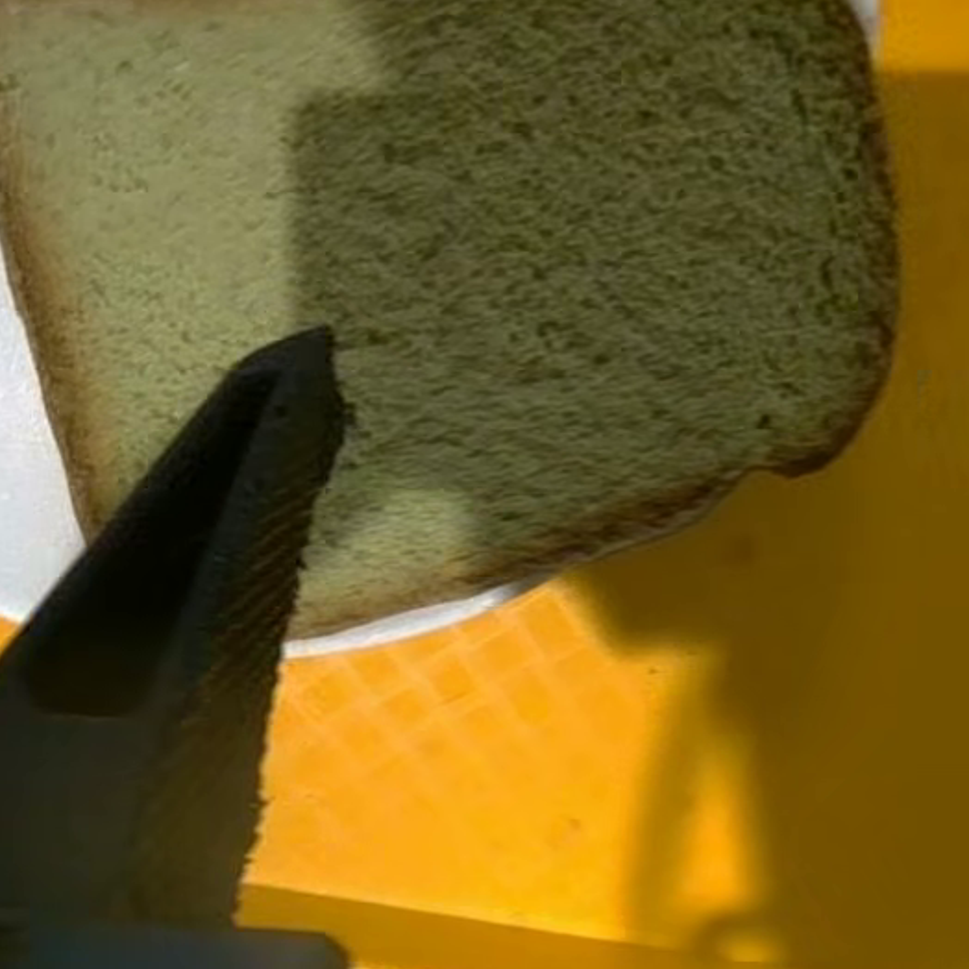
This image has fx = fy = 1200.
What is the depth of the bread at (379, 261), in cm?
17.0
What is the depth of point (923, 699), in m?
0.238
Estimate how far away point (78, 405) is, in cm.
16.9
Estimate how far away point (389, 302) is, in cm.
16.7
